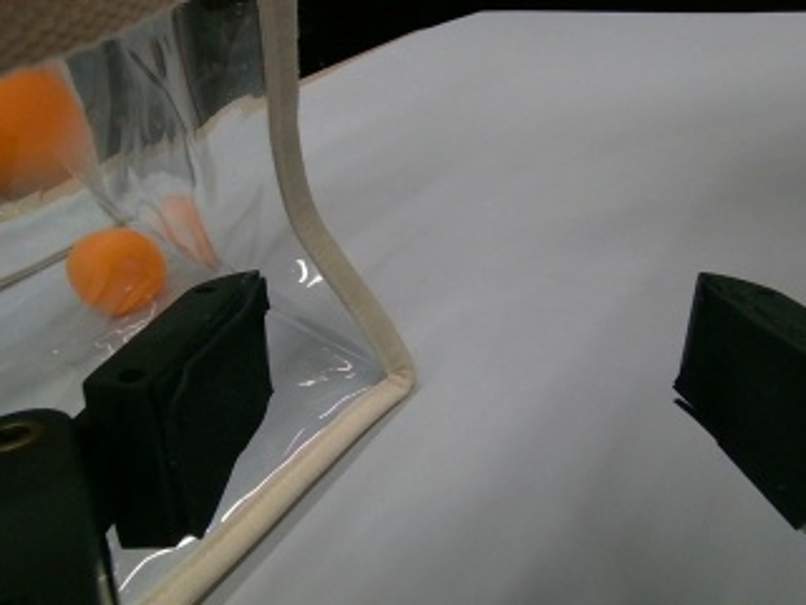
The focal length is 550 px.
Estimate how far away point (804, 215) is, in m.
0.250
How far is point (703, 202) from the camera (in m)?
0.269
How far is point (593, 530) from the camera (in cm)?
14.8
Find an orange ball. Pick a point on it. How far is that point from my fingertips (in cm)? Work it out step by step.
Where the fingertips would meet: pixel (487, 312), depth ≈ 11.2 cm
Orange ball: pixel (117, 270), depth ≈ 24.4 cm
Forward = object depth − fingertip depth = 24.4 − 11.2 = 13.2 cm
Right of the fingertips ≈ -15.4 cm
Down from the fingertips ≈ -1.6 cm
Distance = √(forward² + right² + down²) = √(13.2² + (-15.4)² + (-1.6)²) = 20.3 cm
